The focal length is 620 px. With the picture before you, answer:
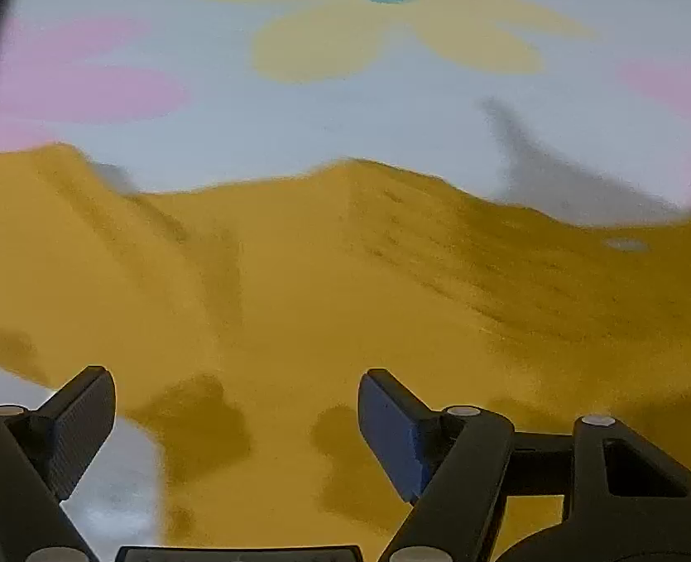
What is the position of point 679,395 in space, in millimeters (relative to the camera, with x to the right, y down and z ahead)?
(159, 55, 258)

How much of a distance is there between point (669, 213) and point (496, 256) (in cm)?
14.1

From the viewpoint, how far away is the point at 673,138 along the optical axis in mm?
390

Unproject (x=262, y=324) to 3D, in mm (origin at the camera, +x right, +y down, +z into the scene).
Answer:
(-35, 19, 263)

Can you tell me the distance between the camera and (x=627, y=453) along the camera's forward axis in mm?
91

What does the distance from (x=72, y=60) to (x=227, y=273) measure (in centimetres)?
22.4

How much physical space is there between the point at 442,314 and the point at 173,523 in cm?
14.4

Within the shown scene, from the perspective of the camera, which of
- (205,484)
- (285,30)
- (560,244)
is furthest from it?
(285,30)

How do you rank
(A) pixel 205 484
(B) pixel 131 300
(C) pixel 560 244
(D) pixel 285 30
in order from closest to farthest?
(A) pixel 205 484 < (B) pixel 131 300 < (C) pixel 560 244 < (D) pixel 285 30

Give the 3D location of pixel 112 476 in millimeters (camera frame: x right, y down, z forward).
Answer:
(-91, 80, 226)

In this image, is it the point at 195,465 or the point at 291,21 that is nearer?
the point at 195,465

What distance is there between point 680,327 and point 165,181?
0.928 ft

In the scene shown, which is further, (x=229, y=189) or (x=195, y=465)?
(x=229, y=189)

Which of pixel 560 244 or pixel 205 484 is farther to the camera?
pixel 560 244

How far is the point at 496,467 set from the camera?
89 mm

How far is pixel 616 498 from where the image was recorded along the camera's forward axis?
0.076 metres

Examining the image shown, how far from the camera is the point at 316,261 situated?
0.288 meters

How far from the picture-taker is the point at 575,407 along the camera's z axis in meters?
0.257

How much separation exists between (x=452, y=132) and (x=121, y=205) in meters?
0.202

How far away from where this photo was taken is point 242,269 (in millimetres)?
279

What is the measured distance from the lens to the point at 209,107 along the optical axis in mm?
361

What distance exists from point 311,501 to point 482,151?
230 millimetres

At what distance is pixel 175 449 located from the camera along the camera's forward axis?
23.0cm
